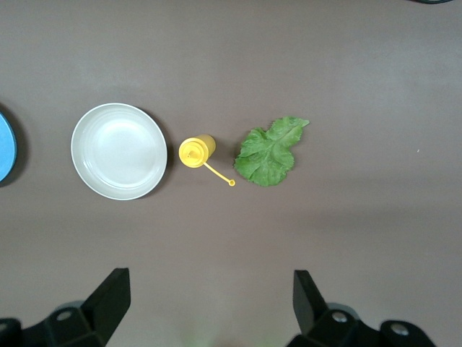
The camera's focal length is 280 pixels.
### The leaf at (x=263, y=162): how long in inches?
5.6 in.

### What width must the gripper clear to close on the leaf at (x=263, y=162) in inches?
4.0 in.

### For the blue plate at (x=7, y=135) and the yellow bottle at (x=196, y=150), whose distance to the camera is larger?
The blue plate.

